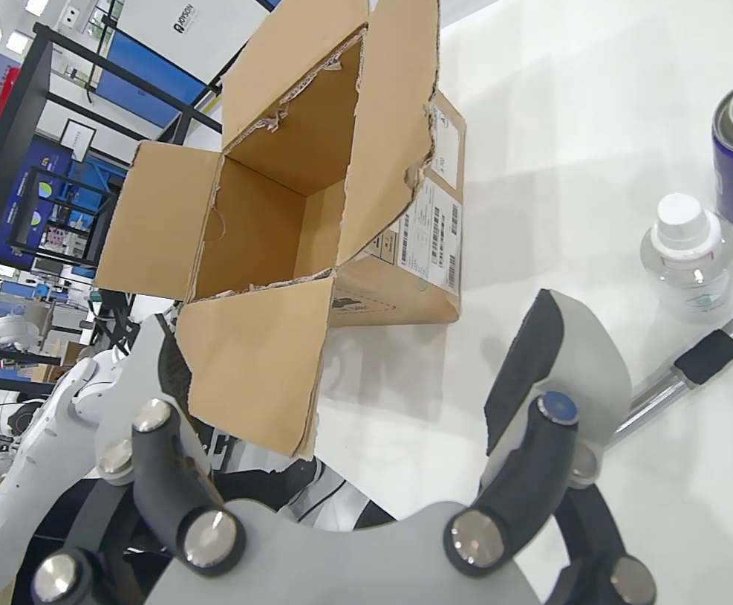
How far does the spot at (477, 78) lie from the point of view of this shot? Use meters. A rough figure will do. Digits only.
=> 0.40
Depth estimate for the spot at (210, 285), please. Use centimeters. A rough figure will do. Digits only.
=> 49
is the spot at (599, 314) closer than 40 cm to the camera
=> Yes
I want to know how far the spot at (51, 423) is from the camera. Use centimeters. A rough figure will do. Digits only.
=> 49
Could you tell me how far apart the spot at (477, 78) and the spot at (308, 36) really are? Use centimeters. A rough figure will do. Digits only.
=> 20
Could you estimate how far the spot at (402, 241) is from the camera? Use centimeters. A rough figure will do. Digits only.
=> 29
